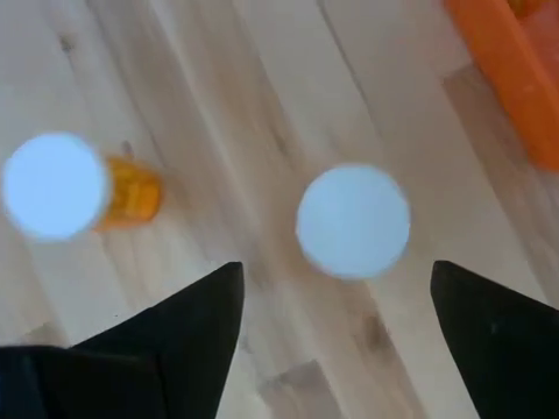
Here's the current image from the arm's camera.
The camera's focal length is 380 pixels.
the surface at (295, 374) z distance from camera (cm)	21.5
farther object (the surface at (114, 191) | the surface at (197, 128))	surface at (197, 128)
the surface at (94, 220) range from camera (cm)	16.4
